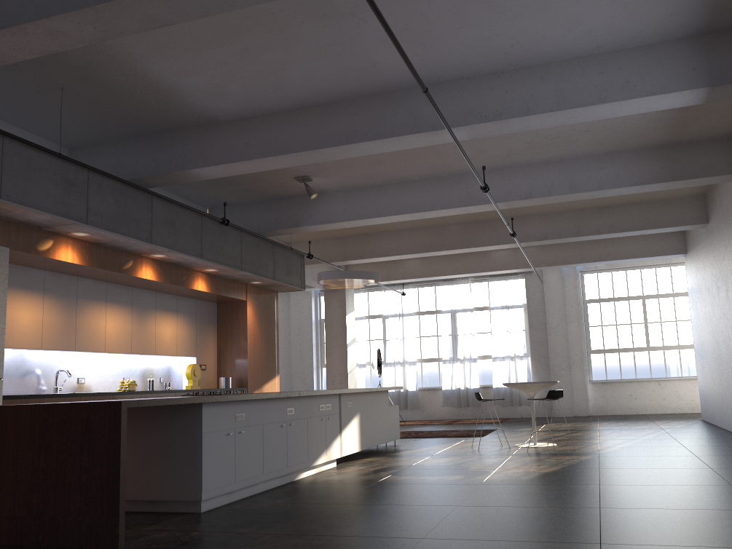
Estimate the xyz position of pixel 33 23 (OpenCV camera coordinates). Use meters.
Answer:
(-2.21, -1.67, 4.43)

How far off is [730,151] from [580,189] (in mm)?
1894

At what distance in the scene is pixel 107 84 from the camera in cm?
638

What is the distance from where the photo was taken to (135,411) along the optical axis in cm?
568

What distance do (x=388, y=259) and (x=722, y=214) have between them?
19.6 feet

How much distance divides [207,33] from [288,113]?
160 cm

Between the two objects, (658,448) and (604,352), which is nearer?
(658,448)

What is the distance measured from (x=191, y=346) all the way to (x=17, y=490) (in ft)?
17.6

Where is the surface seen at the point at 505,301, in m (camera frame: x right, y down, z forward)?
(3.78, 0.74, 17.25)

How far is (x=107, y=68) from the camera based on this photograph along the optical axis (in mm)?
6059

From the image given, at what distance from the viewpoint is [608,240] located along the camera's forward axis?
1394 centimetres

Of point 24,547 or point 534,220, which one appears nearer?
point 24,547

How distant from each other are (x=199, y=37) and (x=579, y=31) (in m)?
3.27

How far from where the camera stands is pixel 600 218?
446 inches

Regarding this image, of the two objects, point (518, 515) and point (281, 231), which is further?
point (281, 231)

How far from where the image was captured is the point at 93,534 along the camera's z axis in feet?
14.2

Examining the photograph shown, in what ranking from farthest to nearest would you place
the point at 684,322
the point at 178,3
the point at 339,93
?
the point at 684,322, the point at 339,93, the point at 178,3

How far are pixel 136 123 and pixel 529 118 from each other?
4.25 metres

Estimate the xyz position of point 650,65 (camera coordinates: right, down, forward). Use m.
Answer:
(2.59, -1.90, 5.80)

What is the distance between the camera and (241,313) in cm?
1050

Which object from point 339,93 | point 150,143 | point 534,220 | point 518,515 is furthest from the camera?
point 534,220

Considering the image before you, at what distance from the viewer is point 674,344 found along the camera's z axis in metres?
15.9

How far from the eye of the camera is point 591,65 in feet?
19.6
